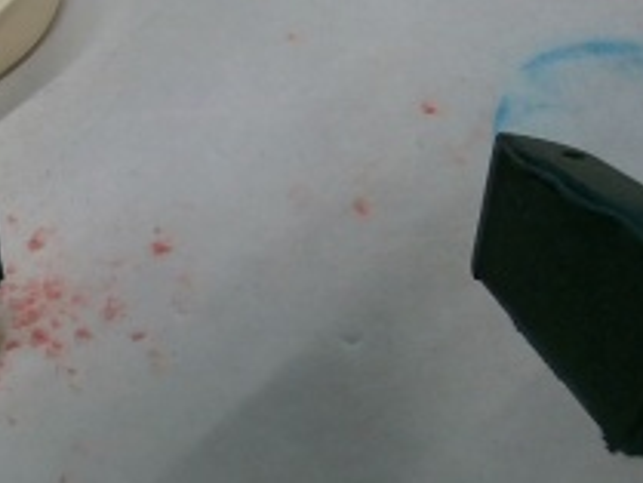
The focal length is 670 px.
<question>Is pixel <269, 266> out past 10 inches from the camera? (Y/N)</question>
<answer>N</answer>
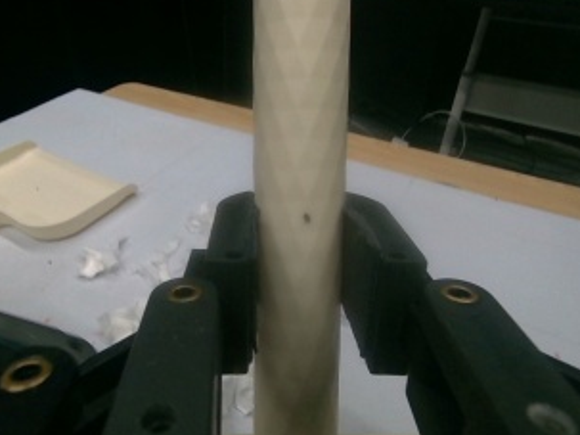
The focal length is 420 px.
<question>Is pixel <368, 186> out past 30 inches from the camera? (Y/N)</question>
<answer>N</answer>
